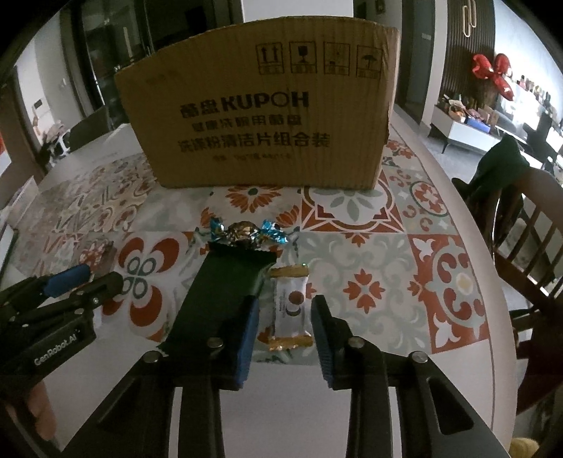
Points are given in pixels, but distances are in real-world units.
**dist pixel (327,315) to pixel (387,245)?**
93 millimeters

**Give the 3D distance separating pixel (267,73) and pixel (333,197).**
120 millimeters

**Report the depth value at pixel (357,301).**
133 millimeters

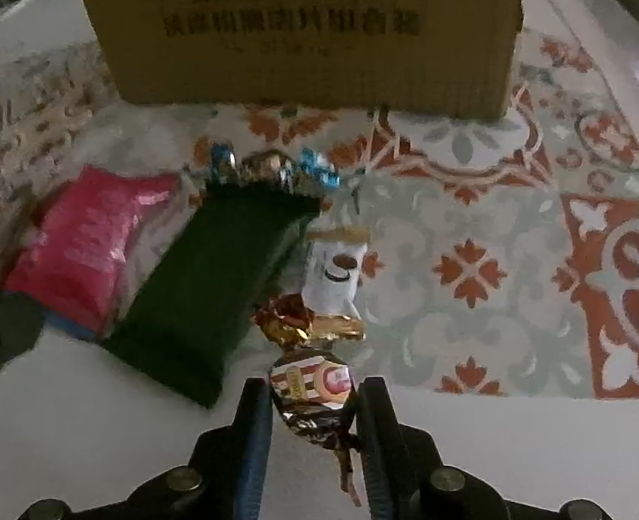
**dist pixel (18,217) to pixel (314,329)?**
169 millimeters

**Give the 3D distance separating pixel (319,515) and pixel (120,96).**
263 millimeters

**Report the depth value at pixel (314,329).**
136 millimeters

